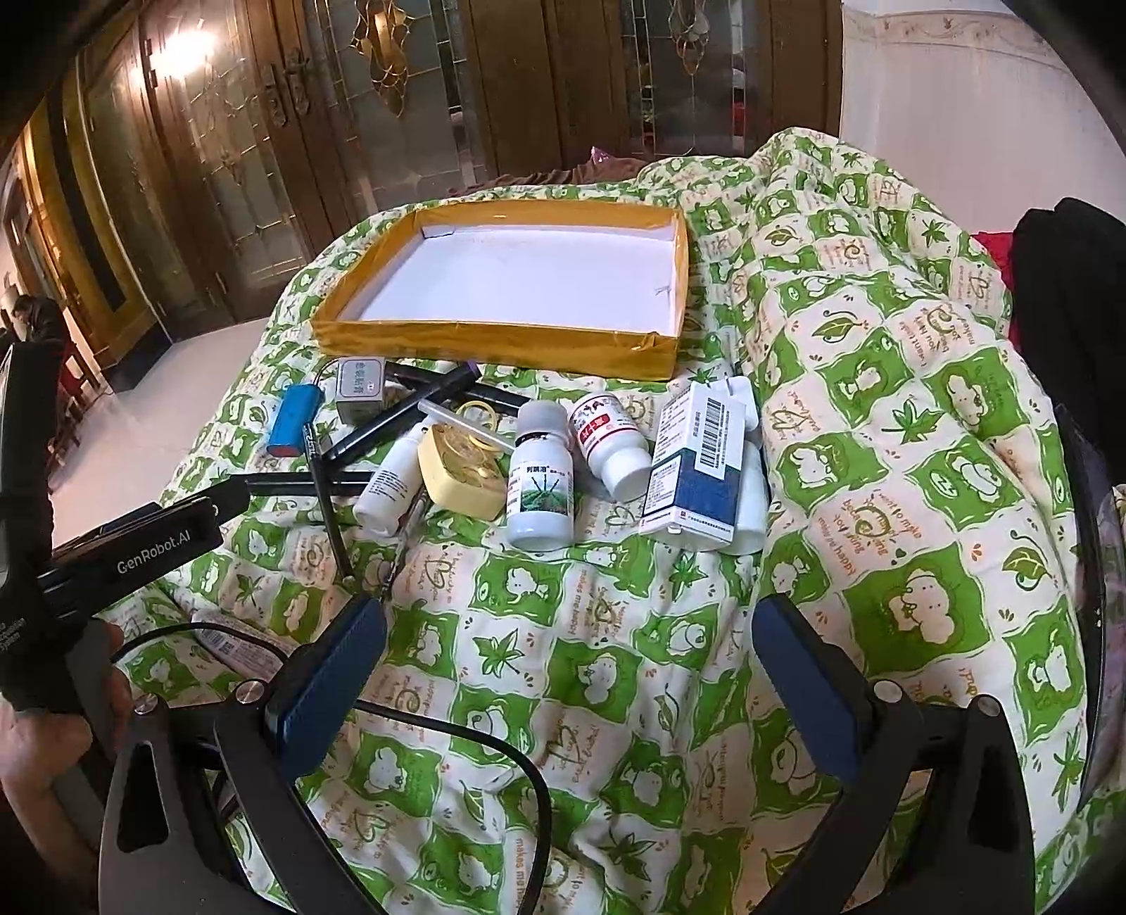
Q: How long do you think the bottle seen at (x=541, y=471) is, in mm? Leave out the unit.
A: 83
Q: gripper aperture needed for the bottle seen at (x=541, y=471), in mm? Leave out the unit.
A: 33
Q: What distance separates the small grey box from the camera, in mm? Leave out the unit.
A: 263
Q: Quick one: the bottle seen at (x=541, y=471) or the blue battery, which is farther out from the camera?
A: blue battery
